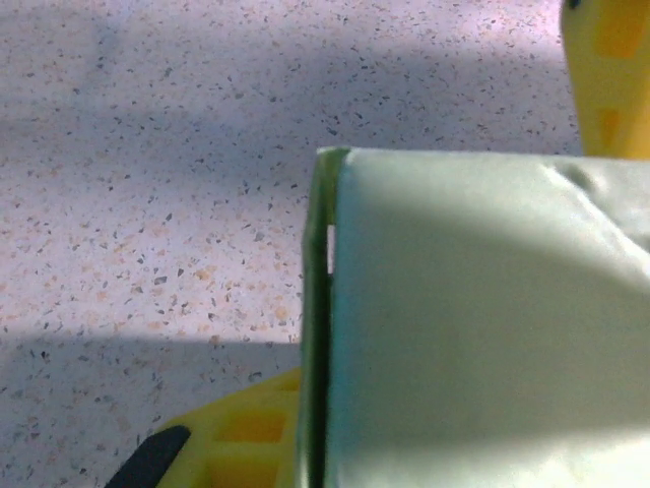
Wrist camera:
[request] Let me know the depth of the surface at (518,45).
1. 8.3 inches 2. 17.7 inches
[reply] 1.
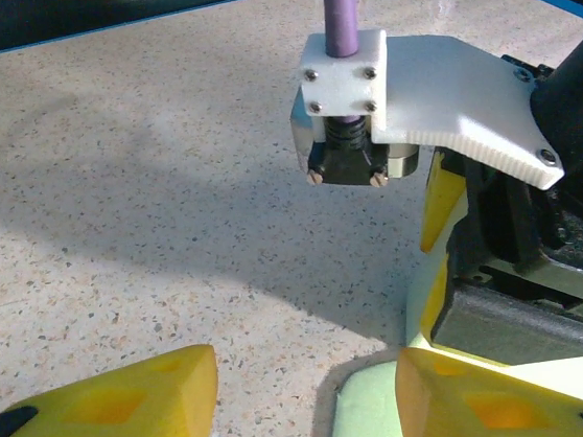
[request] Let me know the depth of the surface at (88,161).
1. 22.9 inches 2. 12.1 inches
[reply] 2.
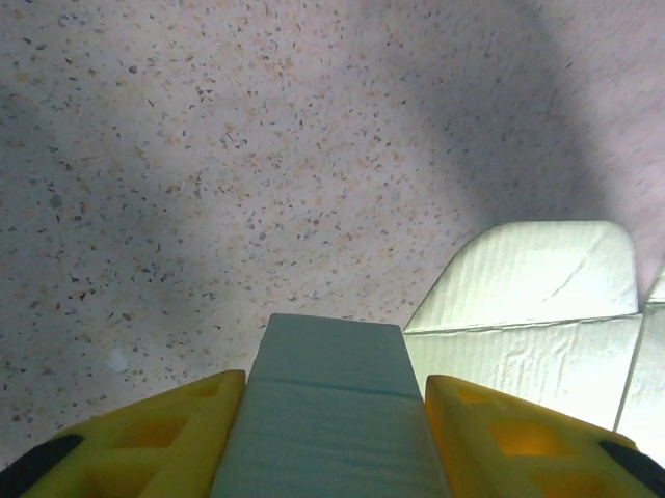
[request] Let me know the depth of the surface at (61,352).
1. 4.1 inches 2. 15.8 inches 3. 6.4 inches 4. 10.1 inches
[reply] 3.
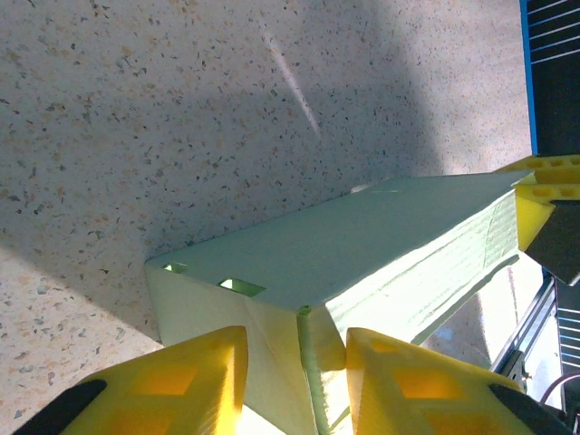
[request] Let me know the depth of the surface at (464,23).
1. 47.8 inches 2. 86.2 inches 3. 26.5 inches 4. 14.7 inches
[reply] 4.
